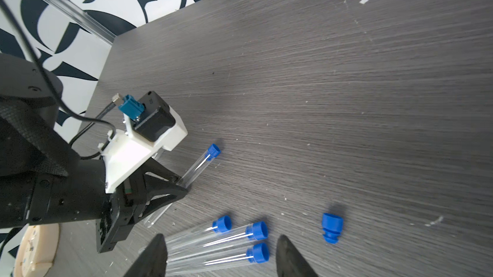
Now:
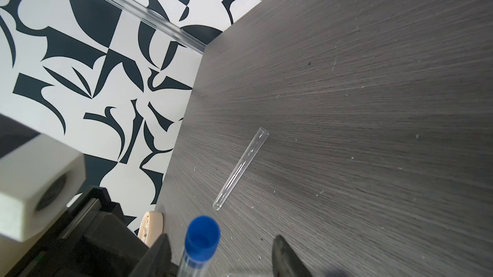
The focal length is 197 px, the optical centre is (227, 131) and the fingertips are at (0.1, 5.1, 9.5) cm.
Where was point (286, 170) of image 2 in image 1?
[195, 153]
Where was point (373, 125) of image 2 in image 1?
[248, 118]
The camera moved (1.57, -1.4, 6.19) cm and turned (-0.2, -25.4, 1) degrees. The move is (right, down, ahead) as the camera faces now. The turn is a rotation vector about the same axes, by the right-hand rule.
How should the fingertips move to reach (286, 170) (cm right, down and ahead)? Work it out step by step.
Match in image 1: (195, 153)
Lens distortion: small
Without the rotation = (195, 153) rotated by (0.2, 25.4, -1) degrees = (285, 153)
Disparity in y = 153 - 170 = -17 px
Pixels from centre = 153 - 131 = 22 px
Depth = (focal length × move down - pixels from centre × move ahead) / disparity = (197 × (-1.4) - 22 × 6.19) / (-17) = (-275.8 - 136.18) / (-17) = -411.98 / (-17) = 24.2 cm
Right of the camera ≈ 7.3 cm
Down from the camera ≈ 4.5 cm
Offset = (right, down, depth) - fingertips = (7.3, 4.5, 24.2) - (0.1, 5.1, 9.5) = (7.2, -0.6, 14.7) cm
Between the fingers? no
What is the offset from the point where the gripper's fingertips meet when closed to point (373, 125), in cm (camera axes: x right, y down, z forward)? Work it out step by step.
Match in image 1: (248, 118)
Lens distortion: small
Without the rotation = (248, 118) rotated by (0.2, 25.4, -1) degrees = (347, 114)
Disparity in x = 347 - 373 = -26 px
Pixels from centre = 347 - 227 = 120 px
Depth = (focal length × move right - pixels from centre × move ahead) / disparity = (197 × 1.57 - 120 × 6.19) / (-26) = (309.29 - 742.8) / (-26) = -433.51 / (-26) = 16.7 cm
Right of the camera = (x - centre x) × depth / focal length = (373 - 227) × 16.7 / 197 = 12.4 cm
Down from the camera = (y - centre y) × depth / focal length = (125 - 131) × 16.7 / 197 = -0.5 cm
Offset = (right, down, depth) - fingertips = (12.4, -0.5, 16.7) - (0.1, 5.1, 9.5) = (12.3, -5.6, 7.2) cm
Between the fingers? no
